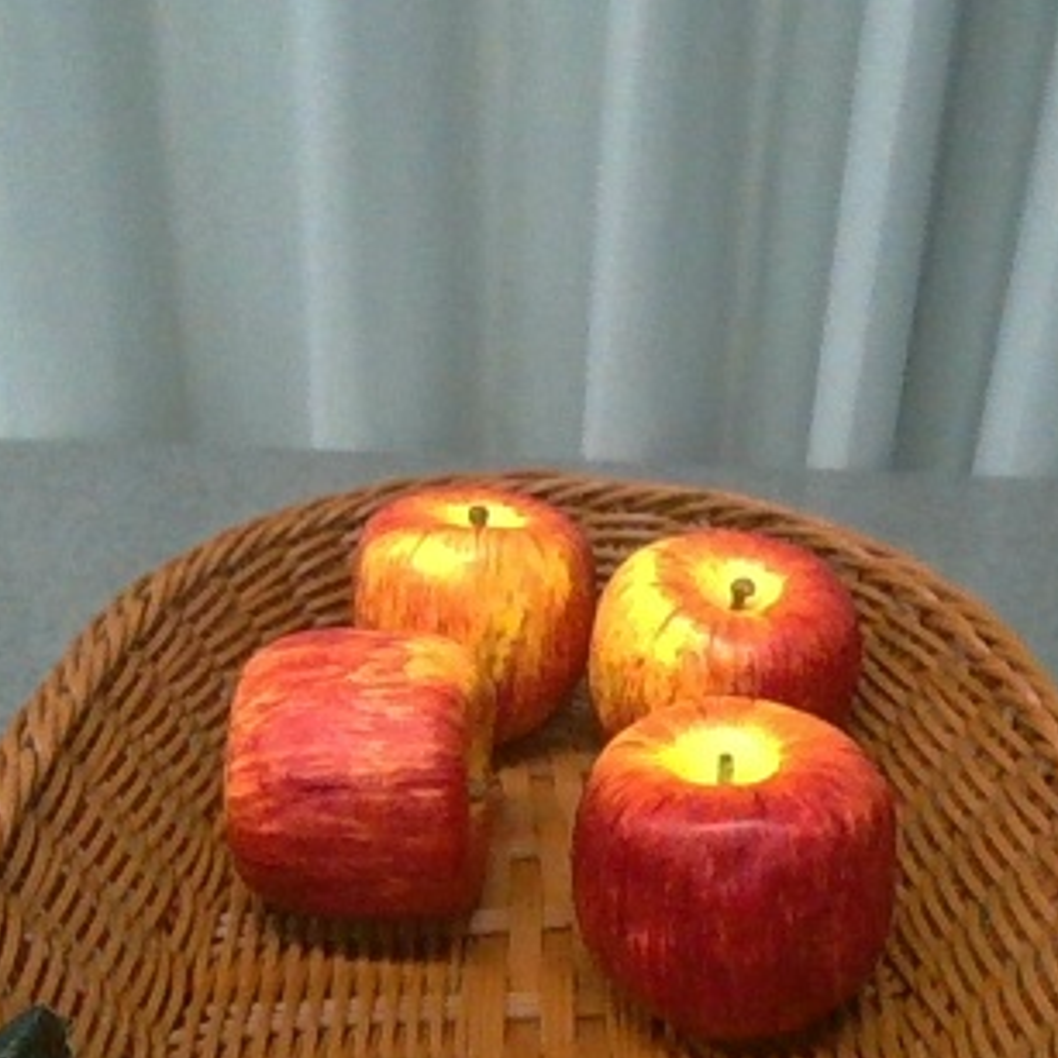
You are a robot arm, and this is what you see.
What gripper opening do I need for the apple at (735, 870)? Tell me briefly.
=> 0.065m
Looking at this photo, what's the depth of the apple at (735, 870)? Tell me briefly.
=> Looks like 0.259m.
